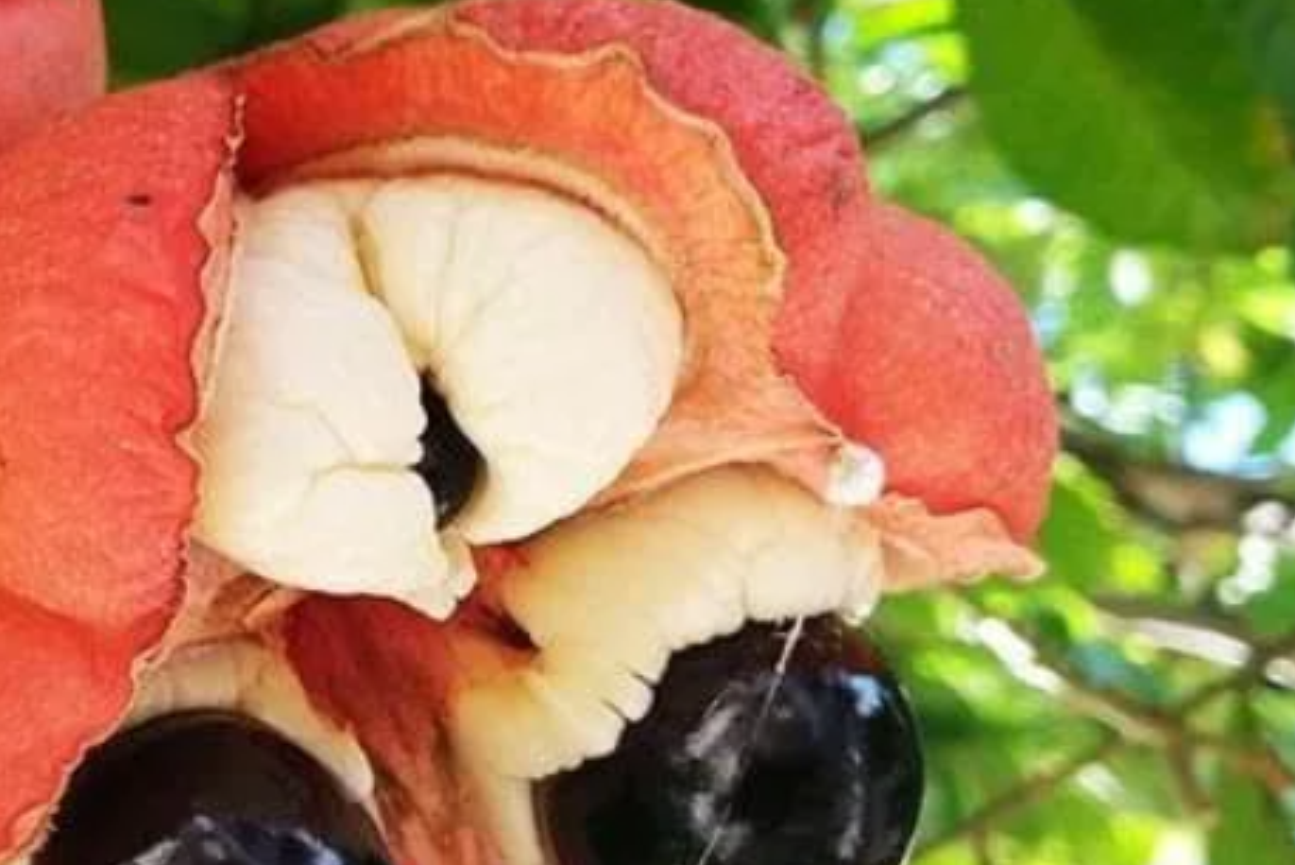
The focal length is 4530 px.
[request] How much is the distance from the point at x=468, y=815 to the cream colored aril near x=400, y=321 (inches)? Number only.
[reply] 1.7
[request] From where this photo was taken, how far away is the point at x=236, y=418 (inches)? Number only.
[reply] 10.1
[request] distance camera the cream colored aril near x=400, y=321
I need it in inches. Number only.
[reply] 10.4
[request] In this picture, how far from the camera is the point at x=429, y=789 (inches)? Number only.
[reply] 11.6
[request] How far away does the point at x=468, y=815 sit from the point where this was shot (inches)? Number only.
[reply] 11.6
[request] Could you tell me how far apart the point at x=236, y=418 and the point at x=429, y=789 really are (inches)? Number only.
[reply] 1.8
